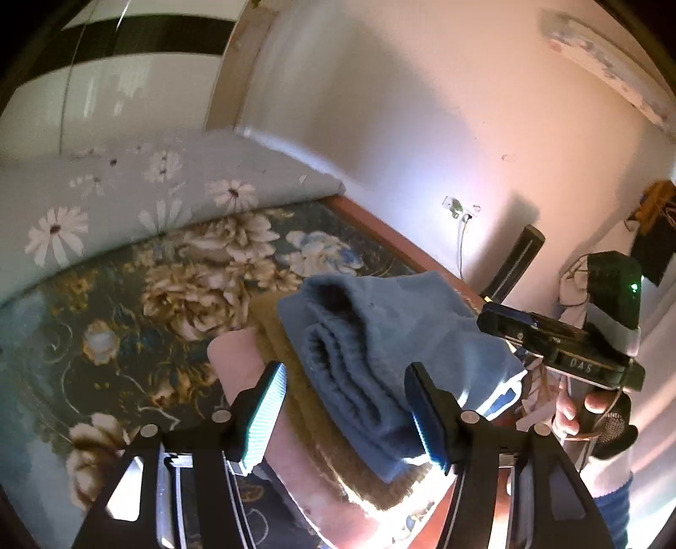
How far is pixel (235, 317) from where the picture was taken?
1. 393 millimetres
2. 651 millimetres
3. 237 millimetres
1. 393 millimetres
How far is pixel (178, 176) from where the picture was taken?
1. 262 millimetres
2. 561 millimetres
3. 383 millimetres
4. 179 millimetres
2. 561 millimetres
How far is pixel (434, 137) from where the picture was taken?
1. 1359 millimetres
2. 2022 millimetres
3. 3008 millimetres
1. 1359 millimetres
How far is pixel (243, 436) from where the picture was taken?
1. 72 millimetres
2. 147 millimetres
1. 72 millimetres
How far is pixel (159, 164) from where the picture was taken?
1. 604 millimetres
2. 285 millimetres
1. 604 millimetres
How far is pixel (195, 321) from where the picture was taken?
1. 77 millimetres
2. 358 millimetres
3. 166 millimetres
2. 358 millimetres
